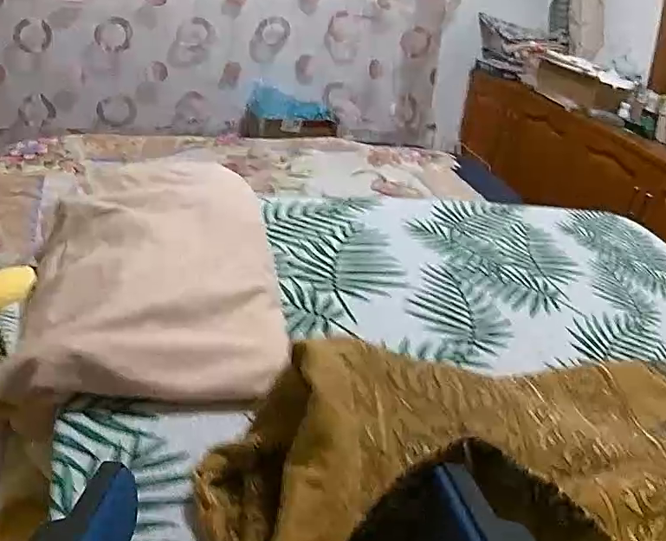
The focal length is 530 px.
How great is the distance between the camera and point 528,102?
80.23 inches

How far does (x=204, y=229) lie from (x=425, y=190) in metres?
1.110

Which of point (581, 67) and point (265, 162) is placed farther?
point (581, 67)

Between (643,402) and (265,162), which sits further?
(265,162)

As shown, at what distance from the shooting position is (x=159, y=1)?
1.791 metres

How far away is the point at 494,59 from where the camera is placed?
2.256 meters

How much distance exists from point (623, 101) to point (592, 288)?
176.5 centimetres

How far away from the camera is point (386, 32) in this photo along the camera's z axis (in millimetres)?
2128

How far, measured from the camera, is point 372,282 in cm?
38.0

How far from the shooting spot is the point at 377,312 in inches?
13.68

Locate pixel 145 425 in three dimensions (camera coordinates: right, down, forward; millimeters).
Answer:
(-88, 72, 233)

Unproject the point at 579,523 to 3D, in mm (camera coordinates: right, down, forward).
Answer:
(69, 65, 123)

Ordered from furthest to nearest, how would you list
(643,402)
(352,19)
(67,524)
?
(352,19) → (643,402) → (67,524)

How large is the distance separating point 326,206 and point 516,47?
2006 millimetres

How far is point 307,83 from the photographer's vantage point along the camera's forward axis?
2.142m

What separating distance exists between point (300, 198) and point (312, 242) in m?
0.085

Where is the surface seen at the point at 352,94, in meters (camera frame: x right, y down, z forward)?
(0.095, -0.754, 2.215)

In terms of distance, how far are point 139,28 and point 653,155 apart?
1857 millimetres

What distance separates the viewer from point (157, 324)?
0.261m

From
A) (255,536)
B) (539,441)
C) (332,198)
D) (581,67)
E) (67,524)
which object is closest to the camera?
(67,524)

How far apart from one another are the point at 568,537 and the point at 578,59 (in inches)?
88.64

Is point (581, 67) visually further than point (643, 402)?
Yes

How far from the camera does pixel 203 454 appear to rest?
0.224 m
